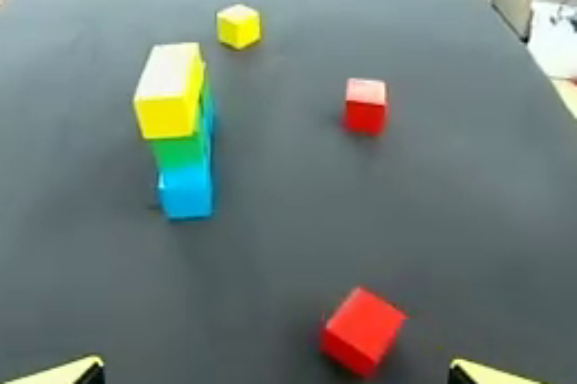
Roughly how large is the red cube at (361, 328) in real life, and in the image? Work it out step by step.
True span ≈ 3.8 cm
Opposite edges: (341, 362), (380, 299)
Span in pixels = √((380 − 341)² + (362 − 299)²) = 74 px
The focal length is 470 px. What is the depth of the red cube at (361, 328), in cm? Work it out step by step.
Depth = focal length × true span ÷ span in pixels = 470 × 3.8 ÷ 74 = 24.1 cm
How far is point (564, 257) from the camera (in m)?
0.279
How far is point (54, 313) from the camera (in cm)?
26.6
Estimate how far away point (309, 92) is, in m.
0.402
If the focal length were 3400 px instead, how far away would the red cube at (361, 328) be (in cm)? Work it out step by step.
Depth = focal length × true span ÷ span in pixels = 3400 × 3.8 ÷ 74 = 174.6 cm
